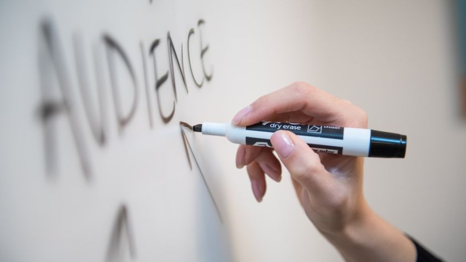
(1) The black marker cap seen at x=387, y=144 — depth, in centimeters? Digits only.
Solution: 17.7
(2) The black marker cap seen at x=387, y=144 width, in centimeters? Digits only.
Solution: 1.4
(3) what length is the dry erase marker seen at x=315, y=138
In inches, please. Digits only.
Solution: 4.8
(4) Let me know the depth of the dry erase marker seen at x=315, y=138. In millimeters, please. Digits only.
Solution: 180
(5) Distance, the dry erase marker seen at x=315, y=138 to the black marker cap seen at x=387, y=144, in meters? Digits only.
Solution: 0.040
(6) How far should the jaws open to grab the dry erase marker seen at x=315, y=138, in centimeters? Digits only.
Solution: 1.4
